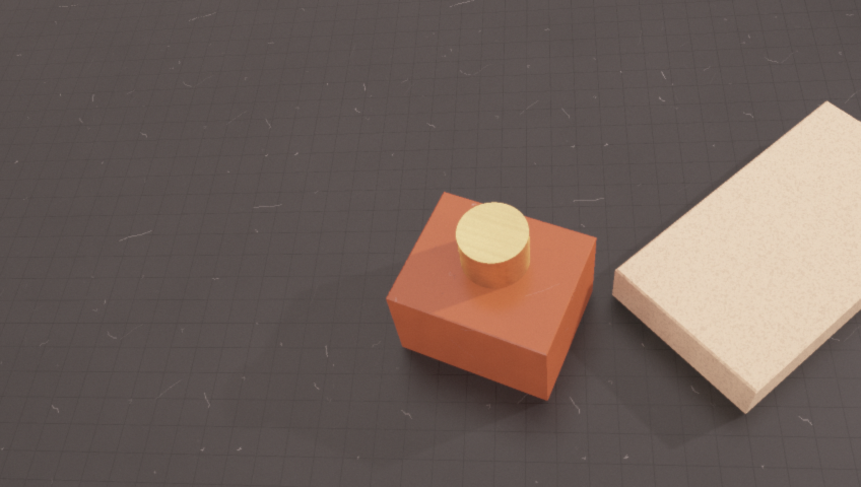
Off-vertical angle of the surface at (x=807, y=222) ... 90 deg
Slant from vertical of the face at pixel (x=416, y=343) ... 0 deg
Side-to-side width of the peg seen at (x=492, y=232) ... 27 millimeters
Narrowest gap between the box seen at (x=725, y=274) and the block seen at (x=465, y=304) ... 9 millimeters
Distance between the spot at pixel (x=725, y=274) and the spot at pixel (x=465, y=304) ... 106 millimeters
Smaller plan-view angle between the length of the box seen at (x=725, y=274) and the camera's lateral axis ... 38 deg
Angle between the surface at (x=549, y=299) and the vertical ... 90 deg
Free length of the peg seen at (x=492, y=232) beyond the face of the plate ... 19 millimeters
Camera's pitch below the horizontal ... 56 deg
